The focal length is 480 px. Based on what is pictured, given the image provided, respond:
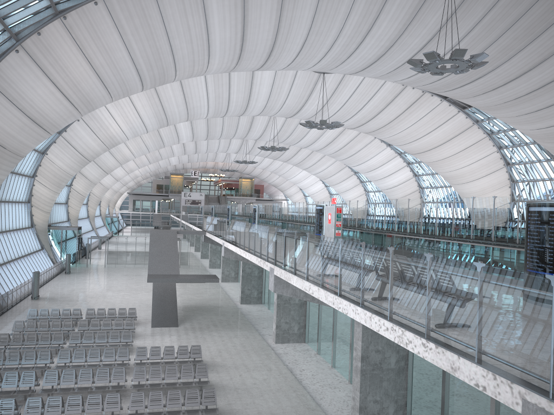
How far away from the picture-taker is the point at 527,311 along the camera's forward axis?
4.35 m

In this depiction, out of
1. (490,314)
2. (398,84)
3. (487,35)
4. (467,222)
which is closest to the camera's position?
(490,314)

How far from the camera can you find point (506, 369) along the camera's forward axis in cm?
458

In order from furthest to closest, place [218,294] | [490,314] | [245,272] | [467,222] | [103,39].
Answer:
1. [218,294]
2. [245,272]
3. [103,39]
4. [467,222]
5. [490,314]

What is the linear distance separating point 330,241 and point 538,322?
17.0 feet

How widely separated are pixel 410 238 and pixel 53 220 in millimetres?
47092

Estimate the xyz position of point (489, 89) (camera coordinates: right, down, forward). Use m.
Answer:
(15.48, -8.60, 34.89)

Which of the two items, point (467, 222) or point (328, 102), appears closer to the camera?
point (467, 222)

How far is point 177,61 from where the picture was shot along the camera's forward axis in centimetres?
2811

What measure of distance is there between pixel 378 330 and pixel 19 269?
35.4 metres

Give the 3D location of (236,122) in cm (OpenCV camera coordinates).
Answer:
(-530, -1121, 6311)

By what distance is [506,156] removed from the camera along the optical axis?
166 ft

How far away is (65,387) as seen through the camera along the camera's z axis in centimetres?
1693

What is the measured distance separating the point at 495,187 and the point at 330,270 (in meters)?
50.5

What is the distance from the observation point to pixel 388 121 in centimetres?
5053

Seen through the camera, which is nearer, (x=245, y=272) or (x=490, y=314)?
(x=490, y=314)

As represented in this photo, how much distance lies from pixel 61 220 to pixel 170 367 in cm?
4600

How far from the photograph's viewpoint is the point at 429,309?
588 cm

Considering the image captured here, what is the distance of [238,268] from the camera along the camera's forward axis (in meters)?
43.6

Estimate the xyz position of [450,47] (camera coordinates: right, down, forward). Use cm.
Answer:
(1107, -1020, 3062)

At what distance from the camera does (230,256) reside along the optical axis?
23.3 metres

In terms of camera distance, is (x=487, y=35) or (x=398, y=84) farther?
(x=398, y=84)

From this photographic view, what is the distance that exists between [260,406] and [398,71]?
2626 cm
